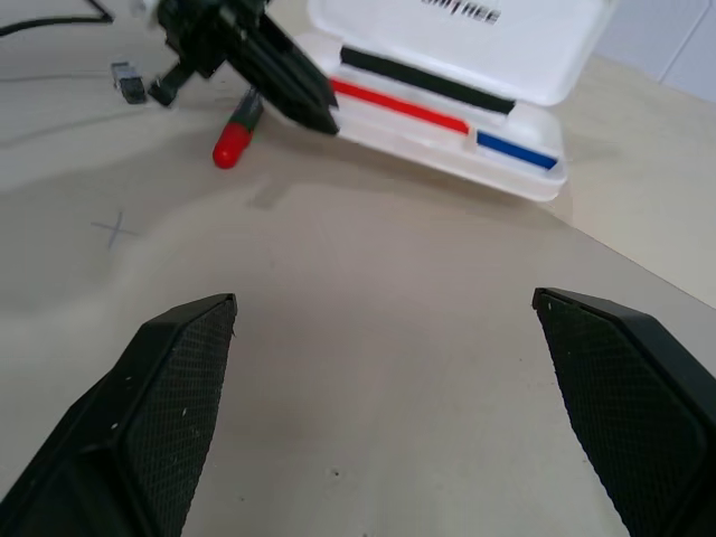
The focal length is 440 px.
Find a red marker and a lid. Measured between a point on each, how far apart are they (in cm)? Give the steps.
Red marker: at (237, 134), depth ≈ 29.4 cm
Lid: at (512, 49), depth ≈ 31.8 cm
Difference across the image ≈ 20.6 cm
Depth difference = 31.8 - 29.4 = 2.4 cm
Total distance = √(difference across the image² + depth difference²) = √(20.6² + 2.4²) = 20.7 cm
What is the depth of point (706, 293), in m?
0.275
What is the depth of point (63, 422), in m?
0.058
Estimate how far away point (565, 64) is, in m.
0.313
